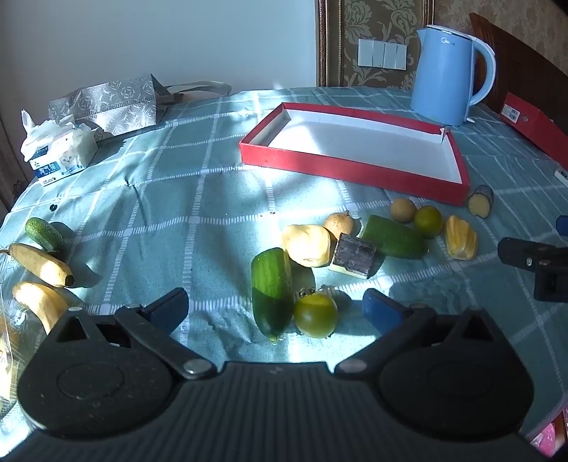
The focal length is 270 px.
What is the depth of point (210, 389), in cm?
5.1
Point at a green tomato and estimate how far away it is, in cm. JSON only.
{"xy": [315, 315], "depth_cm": 17.7}
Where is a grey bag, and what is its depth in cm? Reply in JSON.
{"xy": [106, 103], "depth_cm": 44.8}
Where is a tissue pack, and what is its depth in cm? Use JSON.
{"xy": [59, 151], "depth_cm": 36.6}
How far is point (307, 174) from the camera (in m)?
0.345
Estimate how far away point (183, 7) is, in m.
0.526
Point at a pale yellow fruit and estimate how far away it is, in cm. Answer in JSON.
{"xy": [306, 245], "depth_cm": 22.8}
